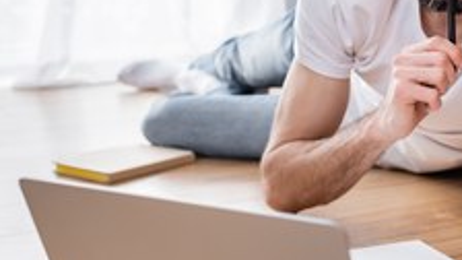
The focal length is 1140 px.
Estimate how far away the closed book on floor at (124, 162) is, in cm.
200.4
